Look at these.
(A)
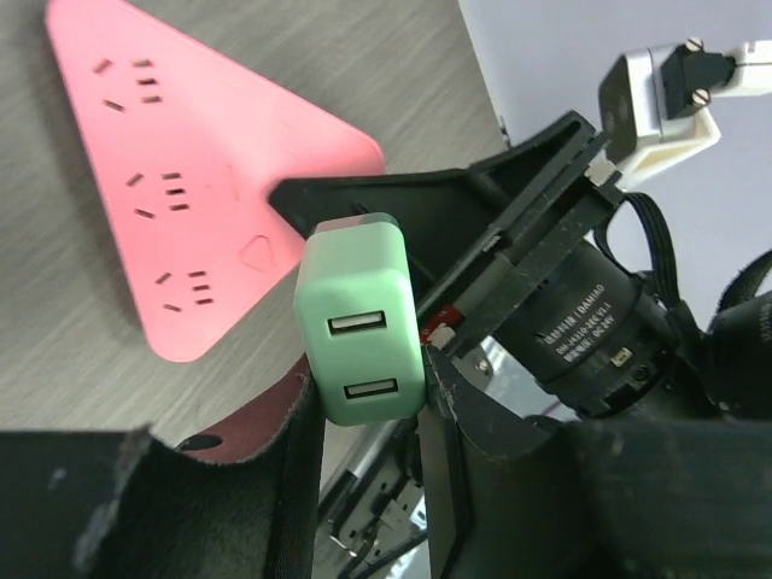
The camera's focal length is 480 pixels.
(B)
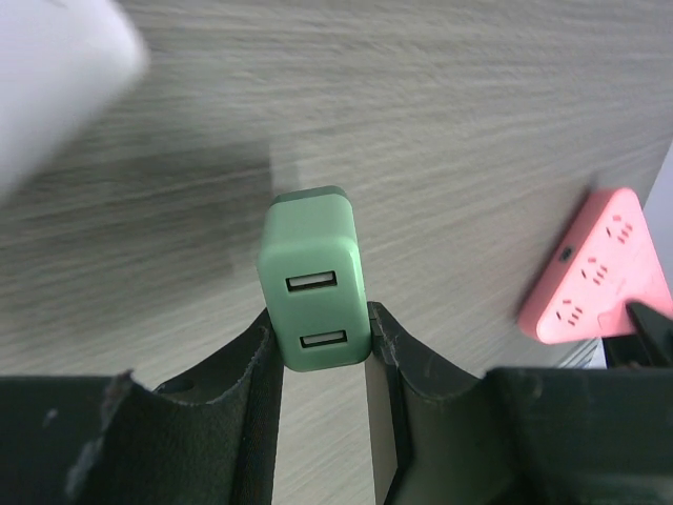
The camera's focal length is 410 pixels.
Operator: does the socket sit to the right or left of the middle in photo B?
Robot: right
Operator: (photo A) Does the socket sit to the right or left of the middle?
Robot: left
